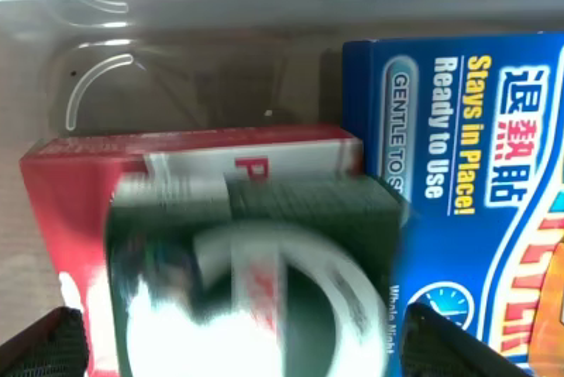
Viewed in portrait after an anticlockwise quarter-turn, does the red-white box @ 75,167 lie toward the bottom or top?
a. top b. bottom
b.
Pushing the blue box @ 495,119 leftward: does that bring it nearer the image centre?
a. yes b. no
a.
